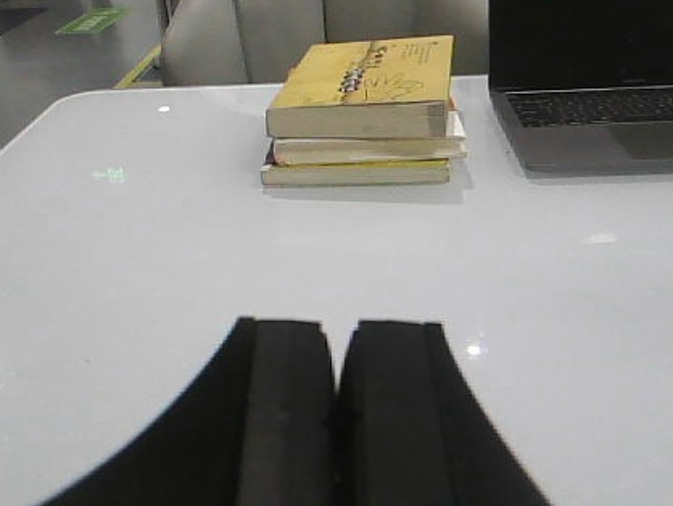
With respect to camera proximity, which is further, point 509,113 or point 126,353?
point 509,113

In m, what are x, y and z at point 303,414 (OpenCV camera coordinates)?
(-0.004, 0.019, 0.094)

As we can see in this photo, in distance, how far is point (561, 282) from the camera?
1.606ft

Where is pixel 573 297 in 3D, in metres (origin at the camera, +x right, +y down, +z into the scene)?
(0.142, 0.026, 0.474)

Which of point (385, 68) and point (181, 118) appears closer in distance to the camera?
point (385, 68)

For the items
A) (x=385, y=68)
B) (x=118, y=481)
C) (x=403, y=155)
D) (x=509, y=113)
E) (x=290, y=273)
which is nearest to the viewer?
(x=118, y=481)

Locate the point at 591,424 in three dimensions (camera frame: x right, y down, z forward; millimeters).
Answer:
(120, 80, 378)

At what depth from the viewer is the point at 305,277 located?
20.02 inches

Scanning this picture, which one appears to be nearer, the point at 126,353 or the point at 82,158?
the point at 126,353

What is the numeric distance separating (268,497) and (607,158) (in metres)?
0.607

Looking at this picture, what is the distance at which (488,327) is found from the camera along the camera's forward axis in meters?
0.451

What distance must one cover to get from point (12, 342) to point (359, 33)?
31.91 inches

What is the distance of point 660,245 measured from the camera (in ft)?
1.715

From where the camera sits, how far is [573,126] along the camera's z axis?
70.1 cm

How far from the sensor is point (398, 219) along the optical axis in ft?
1.888

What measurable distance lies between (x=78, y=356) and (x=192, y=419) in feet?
1.250

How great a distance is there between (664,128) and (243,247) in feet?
1.277

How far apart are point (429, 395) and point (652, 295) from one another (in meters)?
0.414

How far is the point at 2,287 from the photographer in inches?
20.34

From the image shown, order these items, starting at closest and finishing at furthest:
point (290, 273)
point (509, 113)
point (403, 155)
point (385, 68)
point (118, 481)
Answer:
point (118, 481), point (290, 273), point (403, 155), point (385, 68), point (509, 113)

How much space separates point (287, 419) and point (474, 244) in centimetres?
45.7

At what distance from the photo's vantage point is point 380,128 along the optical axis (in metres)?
0.615

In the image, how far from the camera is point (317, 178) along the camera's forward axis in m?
0.633
